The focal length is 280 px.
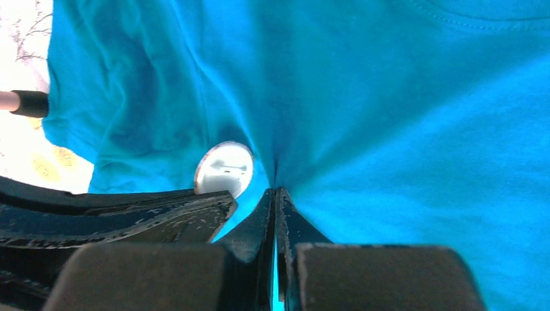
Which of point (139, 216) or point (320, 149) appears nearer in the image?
point (139, 216)

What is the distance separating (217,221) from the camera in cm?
17.0

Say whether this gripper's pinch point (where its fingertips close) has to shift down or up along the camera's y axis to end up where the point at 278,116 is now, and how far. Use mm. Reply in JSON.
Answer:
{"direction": "up", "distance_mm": 43}

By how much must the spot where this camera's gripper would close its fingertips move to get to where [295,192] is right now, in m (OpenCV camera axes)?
(0.011, 0.002, 0.020)

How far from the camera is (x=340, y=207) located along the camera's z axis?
174 millimetres

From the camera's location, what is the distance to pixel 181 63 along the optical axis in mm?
173

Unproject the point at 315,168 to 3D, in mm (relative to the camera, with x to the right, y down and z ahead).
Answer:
(22, 6, 163)

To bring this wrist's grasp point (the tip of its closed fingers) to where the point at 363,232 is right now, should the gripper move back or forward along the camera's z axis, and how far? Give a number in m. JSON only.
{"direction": "forward", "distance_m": 0.032}

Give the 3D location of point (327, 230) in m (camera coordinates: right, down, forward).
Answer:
(0.033, 0.048, 0.186)

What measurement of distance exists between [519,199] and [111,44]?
0.25 metres

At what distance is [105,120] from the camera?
0.20 m

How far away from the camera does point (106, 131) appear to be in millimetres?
193

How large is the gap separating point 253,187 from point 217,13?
0.364ft

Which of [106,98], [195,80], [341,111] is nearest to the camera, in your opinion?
[341,111]

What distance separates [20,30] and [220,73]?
0.510 feet

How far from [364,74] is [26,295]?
0.16 meters

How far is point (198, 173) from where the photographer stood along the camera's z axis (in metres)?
0.16

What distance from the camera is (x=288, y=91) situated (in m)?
0.16

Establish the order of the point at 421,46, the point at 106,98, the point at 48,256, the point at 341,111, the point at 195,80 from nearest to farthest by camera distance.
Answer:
the point at 48,256
the point at 421,46
the point at 341,111
the point at 195,80
the point at 106,98

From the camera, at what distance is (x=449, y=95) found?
0.13 meters

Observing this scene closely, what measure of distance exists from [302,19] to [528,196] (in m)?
0.14

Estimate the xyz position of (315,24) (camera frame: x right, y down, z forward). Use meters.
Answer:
(0.019, -0.066, 0.137)

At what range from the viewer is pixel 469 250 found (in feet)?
0.54

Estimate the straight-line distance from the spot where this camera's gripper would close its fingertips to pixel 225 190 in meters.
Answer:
0.04

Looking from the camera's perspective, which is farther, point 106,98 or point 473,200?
point 106,98

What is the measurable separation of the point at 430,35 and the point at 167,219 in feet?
0.50
